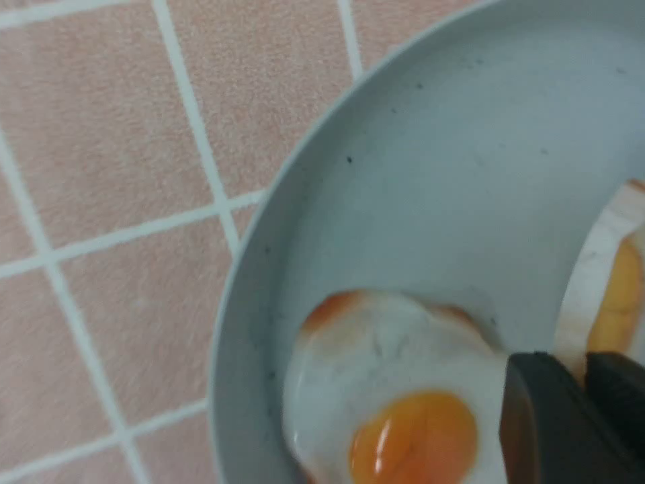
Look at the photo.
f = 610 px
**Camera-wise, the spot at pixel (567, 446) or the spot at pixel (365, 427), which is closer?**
spot at pixel (567, 446)

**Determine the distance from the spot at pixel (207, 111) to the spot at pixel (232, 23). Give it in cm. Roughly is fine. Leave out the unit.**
2

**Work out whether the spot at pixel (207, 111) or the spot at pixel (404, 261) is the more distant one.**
spot at pixel (404, 261)

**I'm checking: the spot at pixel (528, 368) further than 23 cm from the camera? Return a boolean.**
false

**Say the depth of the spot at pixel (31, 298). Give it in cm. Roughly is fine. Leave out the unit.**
14

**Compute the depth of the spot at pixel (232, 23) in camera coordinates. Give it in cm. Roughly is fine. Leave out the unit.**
14

